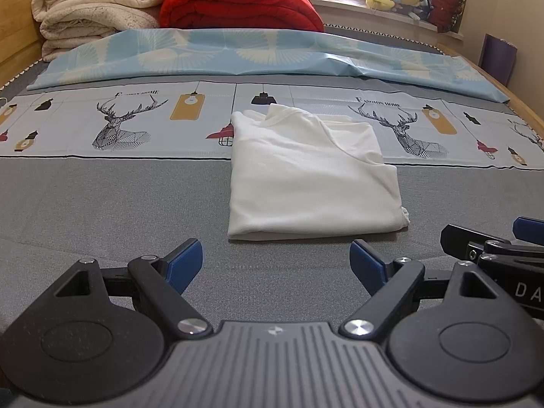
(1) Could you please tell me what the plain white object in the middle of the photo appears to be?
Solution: It appears to be a folded piece of white cloth, possibly a garment.
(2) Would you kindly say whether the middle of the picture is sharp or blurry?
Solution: The middle of the picture is reasonably sharp and clear.
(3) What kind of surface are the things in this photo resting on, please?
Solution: A grey fabric cover
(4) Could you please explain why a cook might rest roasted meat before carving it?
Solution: Resting helps the meat keep more of its juices when it is carved.
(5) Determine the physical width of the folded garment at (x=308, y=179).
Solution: The span of the folded garment at (x=308, y=179) from edge to edge is 23.2 centimetres.
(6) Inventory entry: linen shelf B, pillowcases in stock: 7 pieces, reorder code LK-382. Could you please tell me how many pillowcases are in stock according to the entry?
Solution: There are 7 pieces in stock.
